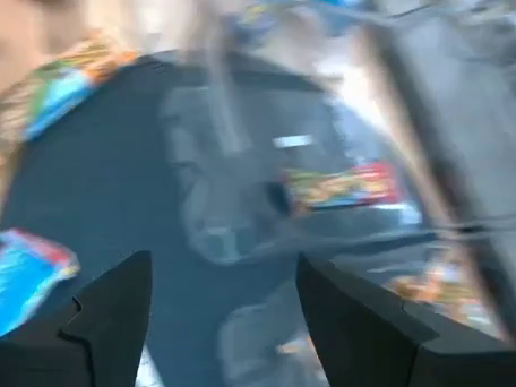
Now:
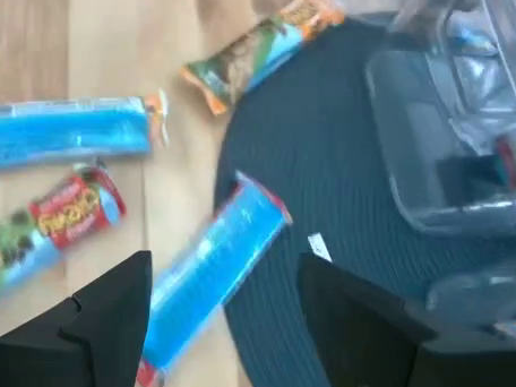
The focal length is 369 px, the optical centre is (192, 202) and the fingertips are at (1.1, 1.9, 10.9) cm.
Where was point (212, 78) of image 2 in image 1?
out of view
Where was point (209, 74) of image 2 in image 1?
out of view
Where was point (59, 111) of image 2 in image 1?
out of view
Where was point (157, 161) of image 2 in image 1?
out of view
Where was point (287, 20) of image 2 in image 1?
[74, 64]
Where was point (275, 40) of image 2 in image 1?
[57, 84]
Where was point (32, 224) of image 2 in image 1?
out of view
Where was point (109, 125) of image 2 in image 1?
out of view
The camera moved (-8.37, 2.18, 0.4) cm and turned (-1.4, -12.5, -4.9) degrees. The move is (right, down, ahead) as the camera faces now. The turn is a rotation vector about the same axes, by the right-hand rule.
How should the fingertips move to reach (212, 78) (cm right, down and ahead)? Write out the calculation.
In image 1: out of view, so can't triangulate
Depth ≈ 23.3 cm
Right of the camera = (x - centre x) × depth / focal length = (212 - 192) × 23.3 / 369 = 1.3 cm
Down from the camera = (y - centre y) × depth / focal length = (78 - 202) × 23.3 / 369 = -7.8 cm
Offset = (right, down, depth) - fingertips = (1.3, -7.8, 23.3) - (1.1, 1.9, 10.9) = (0.2, -9.7, 12.4) cm
Would closing now pinch that exact spot? no
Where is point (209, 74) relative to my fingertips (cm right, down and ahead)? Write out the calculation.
In image 1: out of view, so can't triangulate
Depth ≈ 23.3 cm
Right of the camera = (x - centre x) × depth / focal length = (209 - 192) × 23.3 / 369 = 1.1 cm
Down from the camera = (y - centre y) × depth / focal length = (74 - 202) × 23.3 / 369 = -8.1 cm
Offset = (right, down, depth) - fingertips = (1.1, -8.1, 23.3) - (1.1, 1.9, 10.9) = (0.0, -10.0, 12.4) cm
Would closing now pinch that exact spot? no
